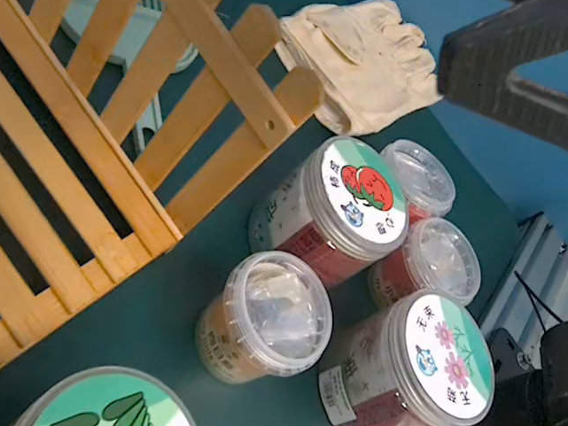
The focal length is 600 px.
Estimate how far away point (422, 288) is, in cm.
40.1
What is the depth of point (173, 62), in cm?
32.8
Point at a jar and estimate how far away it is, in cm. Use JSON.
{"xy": [404, 370], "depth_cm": 36.0}
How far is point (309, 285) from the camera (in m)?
0.36
